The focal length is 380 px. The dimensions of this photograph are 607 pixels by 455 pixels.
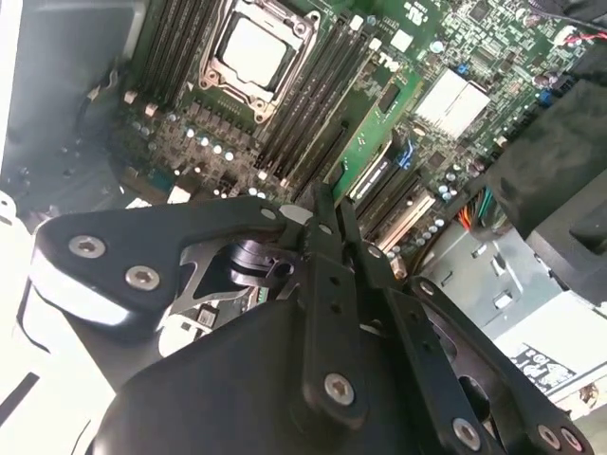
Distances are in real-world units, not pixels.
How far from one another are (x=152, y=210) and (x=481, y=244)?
290 millimetres

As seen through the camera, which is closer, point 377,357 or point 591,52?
point 377,357

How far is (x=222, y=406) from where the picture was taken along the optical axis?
0.062 metres

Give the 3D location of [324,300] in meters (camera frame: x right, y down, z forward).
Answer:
(0.005, 0.017, 0.086)

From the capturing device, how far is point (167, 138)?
1.178ft

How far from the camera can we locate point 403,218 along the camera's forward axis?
14.20 inches

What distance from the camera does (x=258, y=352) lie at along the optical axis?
75 millimetres

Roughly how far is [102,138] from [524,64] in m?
0.366

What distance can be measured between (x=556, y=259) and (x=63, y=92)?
344 mm

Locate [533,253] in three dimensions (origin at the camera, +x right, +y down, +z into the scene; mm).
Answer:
(159, 20, 256)

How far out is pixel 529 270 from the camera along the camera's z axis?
0.253 metres

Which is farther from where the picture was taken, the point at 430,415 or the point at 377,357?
the point at 377,357

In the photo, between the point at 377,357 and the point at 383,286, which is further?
the point at 383,286

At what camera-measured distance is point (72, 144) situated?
1.006ft

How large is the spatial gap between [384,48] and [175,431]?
30.7 centimetres

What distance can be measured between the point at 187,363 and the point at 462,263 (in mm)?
302

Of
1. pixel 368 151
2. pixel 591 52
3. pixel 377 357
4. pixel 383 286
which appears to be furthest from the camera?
pixel 591 52

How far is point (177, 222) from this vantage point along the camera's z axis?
94mm

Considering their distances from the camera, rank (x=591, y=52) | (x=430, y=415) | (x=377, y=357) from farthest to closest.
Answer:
(x=591, y=52) > (x=377, y=357) > (x=430, y=415)

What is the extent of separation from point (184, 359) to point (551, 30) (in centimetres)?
33.8

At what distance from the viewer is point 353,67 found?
0.304 meters

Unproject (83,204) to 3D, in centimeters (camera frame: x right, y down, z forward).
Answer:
(-17.1, -1.6, 29.3)

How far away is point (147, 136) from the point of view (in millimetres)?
360
